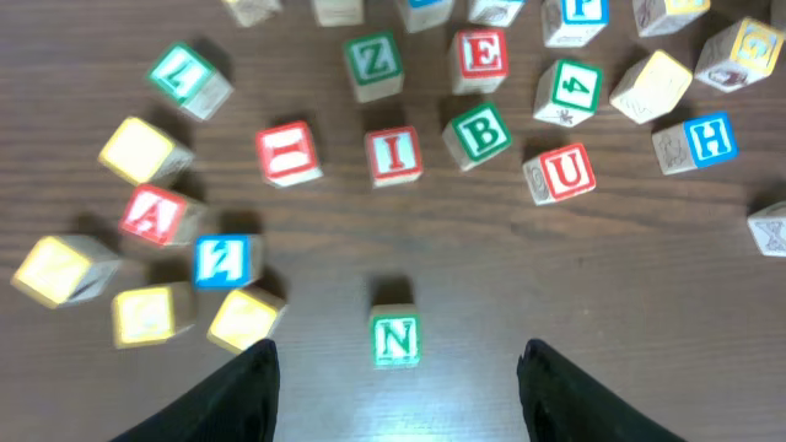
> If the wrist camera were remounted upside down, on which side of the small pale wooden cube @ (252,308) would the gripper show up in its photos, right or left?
left
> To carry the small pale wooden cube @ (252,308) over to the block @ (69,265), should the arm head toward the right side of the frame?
no
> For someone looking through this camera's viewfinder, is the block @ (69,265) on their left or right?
left
